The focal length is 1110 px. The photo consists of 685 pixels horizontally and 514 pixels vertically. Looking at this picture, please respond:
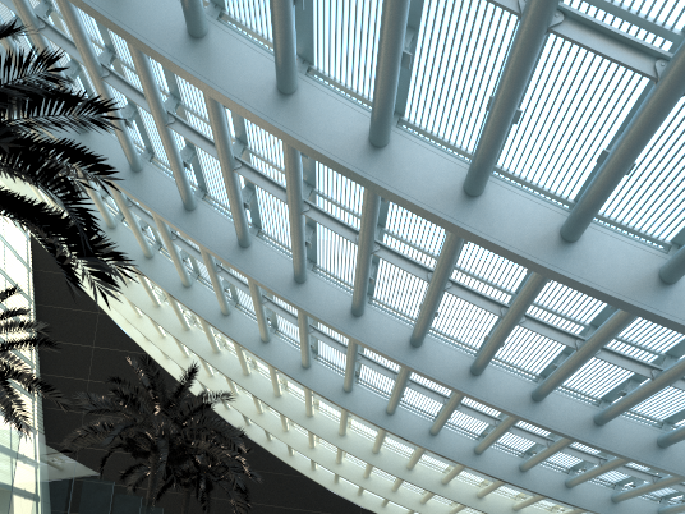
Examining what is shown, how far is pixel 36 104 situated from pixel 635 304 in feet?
19.2

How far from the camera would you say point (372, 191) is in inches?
418

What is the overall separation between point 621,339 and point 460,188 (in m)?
3.92

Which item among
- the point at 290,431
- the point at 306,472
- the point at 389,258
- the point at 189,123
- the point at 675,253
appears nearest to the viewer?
the point at 675,253

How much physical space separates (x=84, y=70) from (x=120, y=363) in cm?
2665

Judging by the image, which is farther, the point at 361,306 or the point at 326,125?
the point at 361,306

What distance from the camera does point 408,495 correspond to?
3350 centimetres

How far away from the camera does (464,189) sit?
10.4 m

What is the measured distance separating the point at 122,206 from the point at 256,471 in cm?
2191

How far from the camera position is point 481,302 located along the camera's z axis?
13398 millimetres

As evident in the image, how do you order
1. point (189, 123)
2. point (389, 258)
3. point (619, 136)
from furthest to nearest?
1. point (189, 123)
2. point (389, 258)
3. point (619, 136)

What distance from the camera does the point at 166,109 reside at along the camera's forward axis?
13935 mm

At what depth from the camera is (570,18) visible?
7.64m

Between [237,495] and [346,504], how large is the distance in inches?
204

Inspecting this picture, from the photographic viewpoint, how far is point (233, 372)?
28.4 meters

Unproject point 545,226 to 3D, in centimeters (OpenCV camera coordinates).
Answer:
(181, -25, 1033)

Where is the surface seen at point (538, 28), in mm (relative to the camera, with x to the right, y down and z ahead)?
(1232, -1383, 7570)

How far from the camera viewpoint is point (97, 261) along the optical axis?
10.7 meters

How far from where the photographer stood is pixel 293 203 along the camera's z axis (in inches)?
525

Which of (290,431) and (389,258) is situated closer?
(389,258)

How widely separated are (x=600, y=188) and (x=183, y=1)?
3.89 metres

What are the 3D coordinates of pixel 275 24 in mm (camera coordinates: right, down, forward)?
(-533, -1771, 9517)

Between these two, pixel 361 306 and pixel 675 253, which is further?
pixel 361 306
